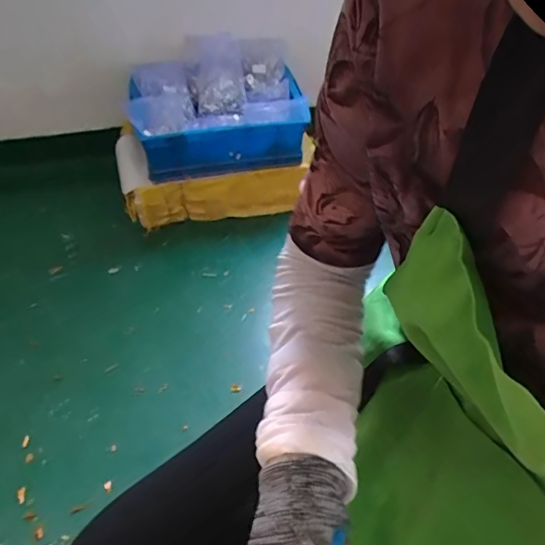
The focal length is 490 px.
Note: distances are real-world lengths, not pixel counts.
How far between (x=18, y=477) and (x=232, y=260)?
0.782m

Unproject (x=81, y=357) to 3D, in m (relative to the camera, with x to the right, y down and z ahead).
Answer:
(-0.487, 0.218, 1.250)

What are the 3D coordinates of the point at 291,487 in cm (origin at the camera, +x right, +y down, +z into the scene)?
(1.1, 12.8, 29.1)

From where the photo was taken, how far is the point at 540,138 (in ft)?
0.756

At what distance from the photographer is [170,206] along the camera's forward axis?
5.097ft

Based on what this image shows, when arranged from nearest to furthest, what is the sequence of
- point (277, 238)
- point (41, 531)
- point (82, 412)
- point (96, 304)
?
point (41, 531), point (82, 412), point (96, 304), point (277, 238)

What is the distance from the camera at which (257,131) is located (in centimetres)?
153.2

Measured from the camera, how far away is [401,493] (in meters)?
0.438

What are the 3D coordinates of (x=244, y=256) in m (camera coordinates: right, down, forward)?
(-0.085, -0.048, 1.514)

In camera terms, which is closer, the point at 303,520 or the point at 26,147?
the point at 303,520

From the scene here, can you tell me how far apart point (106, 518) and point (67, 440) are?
2.029 ft

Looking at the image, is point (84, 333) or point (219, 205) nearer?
point (84, 333)

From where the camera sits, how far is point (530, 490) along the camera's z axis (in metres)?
0.378

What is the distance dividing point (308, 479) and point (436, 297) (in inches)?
5.42

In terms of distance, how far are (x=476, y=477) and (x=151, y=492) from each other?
0.368m

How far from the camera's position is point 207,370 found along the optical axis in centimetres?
124.8

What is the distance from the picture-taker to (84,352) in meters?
1.251

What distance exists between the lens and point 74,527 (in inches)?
39.54

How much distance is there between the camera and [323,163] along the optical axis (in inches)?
13.95

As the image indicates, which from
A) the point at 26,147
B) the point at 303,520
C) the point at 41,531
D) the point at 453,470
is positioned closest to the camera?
the point at 303,520

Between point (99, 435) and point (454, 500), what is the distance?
3.025ft

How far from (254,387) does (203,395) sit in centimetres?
12.9
